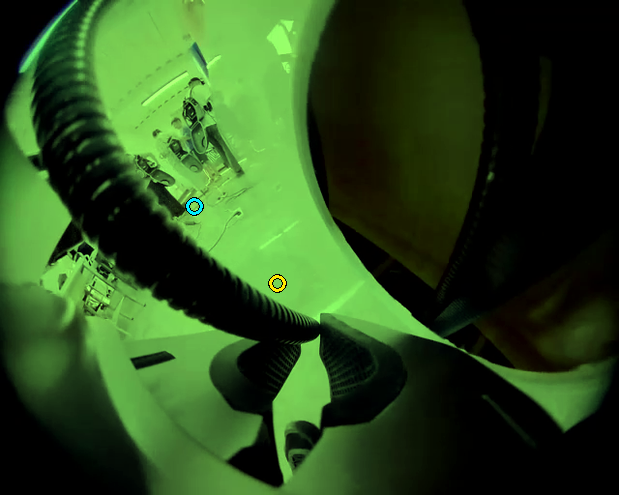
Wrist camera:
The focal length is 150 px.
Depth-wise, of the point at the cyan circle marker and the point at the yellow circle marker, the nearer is the point at the yellow circle marker.
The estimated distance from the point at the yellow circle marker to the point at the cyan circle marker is 2662mm.
